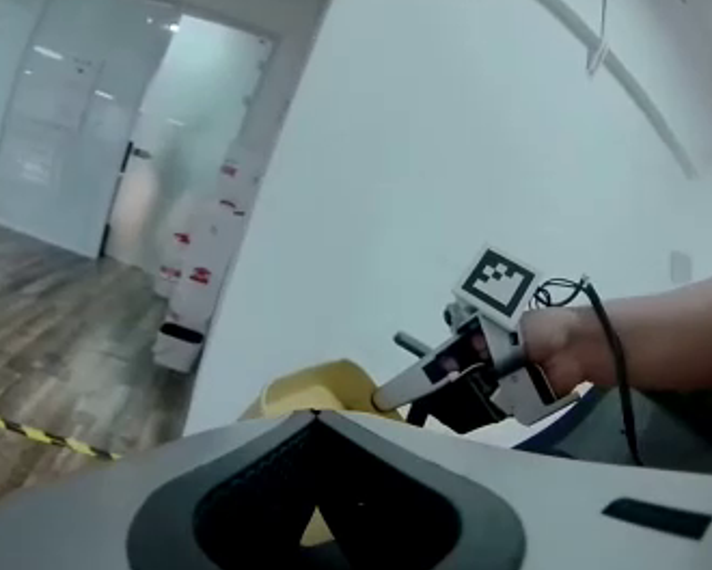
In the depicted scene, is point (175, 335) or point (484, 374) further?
point (175, 335)

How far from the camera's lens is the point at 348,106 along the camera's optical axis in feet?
2.804

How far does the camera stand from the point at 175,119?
2248 millimetres

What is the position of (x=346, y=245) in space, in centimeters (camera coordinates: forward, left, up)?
(97.7, 2.8, 12.0)

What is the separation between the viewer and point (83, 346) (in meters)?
1.340

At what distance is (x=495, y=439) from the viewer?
1.446 m

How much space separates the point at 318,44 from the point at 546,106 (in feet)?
2.910

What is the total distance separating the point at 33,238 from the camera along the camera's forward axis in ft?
6.632

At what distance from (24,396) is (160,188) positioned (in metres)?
2.003

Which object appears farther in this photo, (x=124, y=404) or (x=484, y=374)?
(x=124, y=404)

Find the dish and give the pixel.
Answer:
[320,391]

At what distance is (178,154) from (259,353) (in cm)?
221.6

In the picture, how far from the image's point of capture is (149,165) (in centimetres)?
228.9

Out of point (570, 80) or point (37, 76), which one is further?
point (37, 76)

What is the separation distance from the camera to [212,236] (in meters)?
1.895

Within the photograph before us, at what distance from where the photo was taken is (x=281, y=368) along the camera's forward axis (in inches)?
40.62

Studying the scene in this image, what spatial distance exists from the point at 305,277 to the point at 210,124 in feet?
7.163

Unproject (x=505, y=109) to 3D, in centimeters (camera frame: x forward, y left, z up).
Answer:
(101.6, -54.0, 60.1)
